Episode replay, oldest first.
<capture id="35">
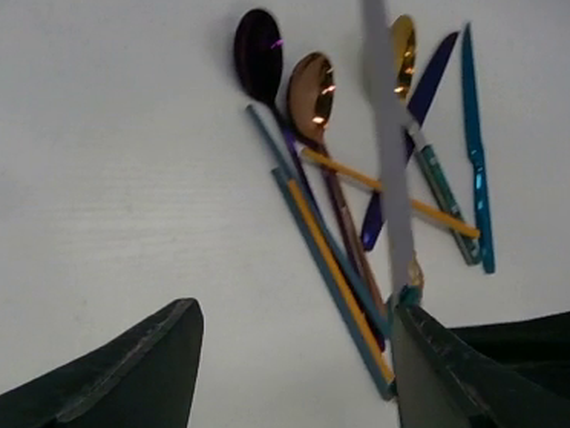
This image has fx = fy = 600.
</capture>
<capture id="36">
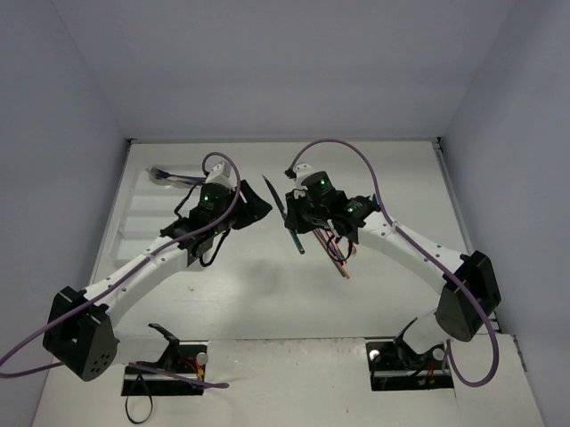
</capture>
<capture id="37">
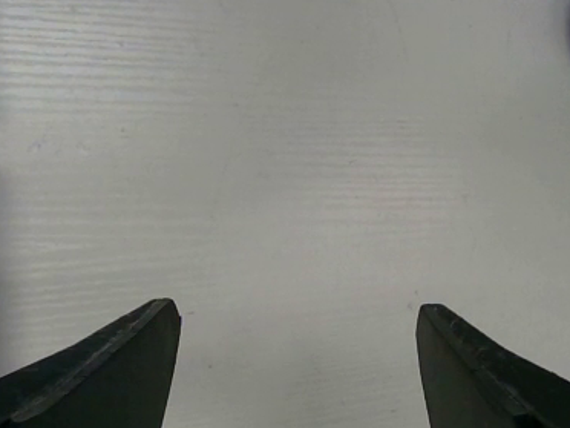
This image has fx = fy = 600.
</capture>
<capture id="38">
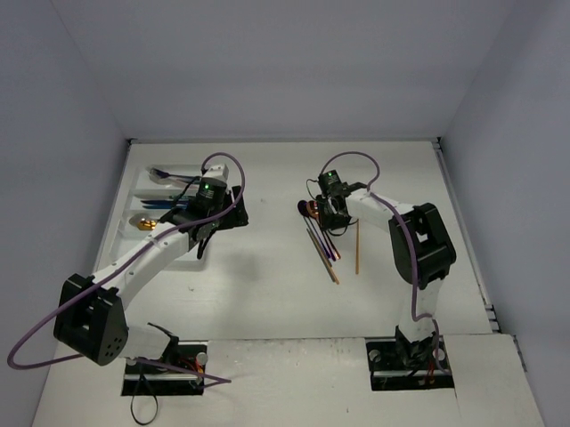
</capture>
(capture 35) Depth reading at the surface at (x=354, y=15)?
Roughly 424 mm.

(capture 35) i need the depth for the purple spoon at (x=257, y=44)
Roughly 346 mm.

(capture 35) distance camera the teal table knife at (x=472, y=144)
The teal table knife at (x=472, y=144) sits about 499 mm away.

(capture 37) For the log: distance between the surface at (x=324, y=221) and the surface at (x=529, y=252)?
They're about 112 mm apart.

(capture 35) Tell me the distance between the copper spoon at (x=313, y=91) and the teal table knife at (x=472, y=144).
Straight line: 194 mm.

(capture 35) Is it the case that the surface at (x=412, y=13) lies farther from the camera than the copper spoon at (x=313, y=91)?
Yes

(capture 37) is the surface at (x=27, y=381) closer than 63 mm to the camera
No

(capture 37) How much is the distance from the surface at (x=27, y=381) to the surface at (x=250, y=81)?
I'd say 196 mm.

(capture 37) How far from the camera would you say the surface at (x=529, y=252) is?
Around 302 mm.

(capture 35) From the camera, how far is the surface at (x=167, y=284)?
Roughly 324 mm from the viewpoint.

